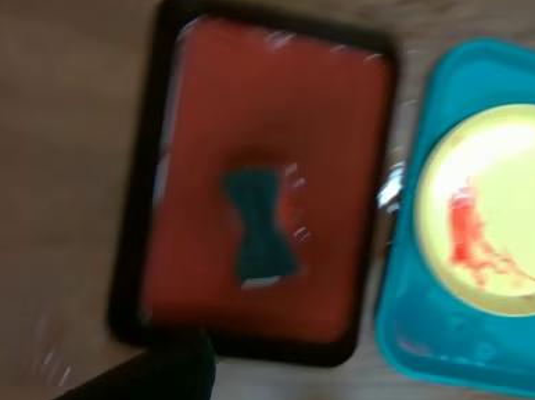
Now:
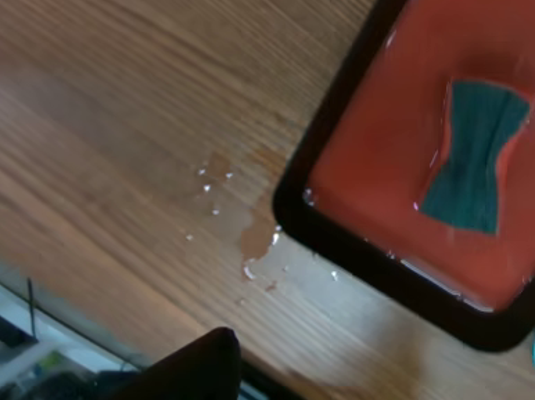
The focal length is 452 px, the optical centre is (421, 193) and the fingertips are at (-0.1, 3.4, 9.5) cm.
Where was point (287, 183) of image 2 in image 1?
[118, 306]
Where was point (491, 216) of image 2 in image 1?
[291, 259]
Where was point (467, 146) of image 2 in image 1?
[247, 217]
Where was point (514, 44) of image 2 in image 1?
[255, 136]
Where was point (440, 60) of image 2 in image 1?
[208, 167]
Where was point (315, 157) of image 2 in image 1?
[137, 280]
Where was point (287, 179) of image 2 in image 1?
[113, 308]
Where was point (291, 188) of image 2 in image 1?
[126, 312]
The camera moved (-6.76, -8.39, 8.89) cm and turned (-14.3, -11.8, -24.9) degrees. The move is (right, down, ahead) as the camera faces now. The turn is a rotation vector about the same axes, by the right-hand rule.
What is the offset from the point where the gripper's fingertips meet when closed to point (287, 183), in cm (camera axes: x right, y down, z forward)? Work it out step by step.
In image 1: (118, 306)
Lens distortion: small
Without the rotation = (118, 306) rotated by (14.3, 11.8, 24.9) degrees = (241, 84)
Parallax in y = 84 - 183 = -99 px
Pixels from centre = 84 - 193 = -109 px
Depth = (focal length × move down - pixels from centre × move ahead) / parallax = (452 × (-8.39) - (-109) × 8.89) / (-99) = (-3792.28 - (-969.01)) / (-99) = -2823.27 / (-99) = 28.5 cm
Right of the camera = (x - centre x) × depth / focal length = (287 - 421) × 28.5 / 452 = -8.4 cm
Down from the camera = (y - centre y) × depth / focal length = (183 - 193) × 28.5 / 452 = -0.6 cm
From the fingertips = (right, down, depth) - fingertips = (-8.4, -0.6, 28.5) - (-0.1, 3.4, 9.5) = (-8.3, -4.0, 19.0) cm
Between the fingers? no
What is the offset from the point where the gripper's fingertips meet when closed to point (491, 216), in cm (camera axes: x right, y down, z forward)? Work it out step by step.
In image 1: (291, 259)
Lens distortion: small
Without the rotation = (291, 259) rotated by (14.3, 11.8, 24.9) degrees = (393, 109)
Parallax in y = 109 - 216 = -107 px
Pixels from centre = 109 - 193 = -84 px
Depth = (focal length × move down - pixels from centre × move ahead) / parallax = (452 × (-8.39) - (-84) × 8.89) / (-107) = (-3792.28 - (-746.76)) / (-107) = -3045.52 / (-107) = 28.5 cm
Right of the camera = (x - centre x) × depth / focal length = (491 - 421) × 28.5 / 452 = 4.4 cm
Down from the camera = (y - centre y) × depth / focal length = (216 - 193) × 28.5 / 452 = 1.5 cm
From the fingertips = (right, down, depth) - fingertips = (4.4, 1.5, 28.5) - (-0.1, 3.4, 9.5) = (4.5, -1.9, 19.0) cm
Between the fingers? no
